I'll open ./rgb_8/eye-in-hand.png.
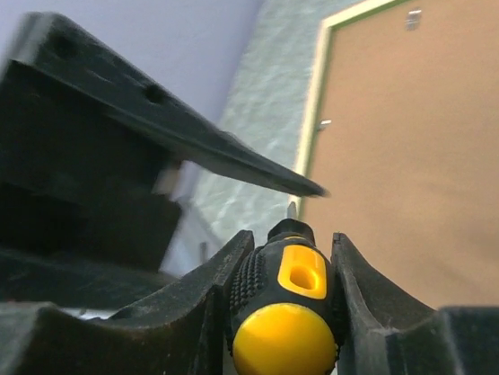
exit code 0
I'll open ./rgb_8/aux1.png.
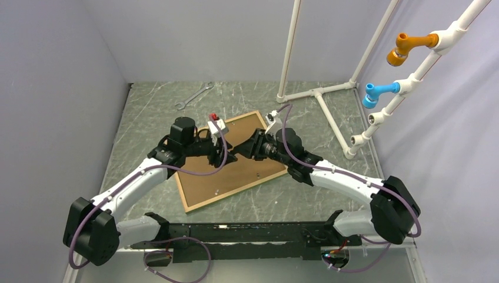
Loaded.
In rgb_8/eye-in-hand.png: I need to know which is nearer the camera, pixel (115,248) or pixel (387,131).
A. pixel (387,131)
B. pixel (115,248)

B

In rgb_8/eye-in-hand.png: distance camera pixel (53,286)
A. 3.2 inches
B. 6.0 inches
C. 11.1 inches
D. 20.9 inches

B

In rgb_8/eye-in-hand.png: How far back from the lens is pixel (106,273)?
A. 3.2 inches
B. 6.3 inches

B

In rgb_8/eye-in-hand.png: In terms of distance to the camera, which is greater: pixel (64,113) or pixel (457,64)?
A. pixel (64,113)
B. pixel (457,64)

B

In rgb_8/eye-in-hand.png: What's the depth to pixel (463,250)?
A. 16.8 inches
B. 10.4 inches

B

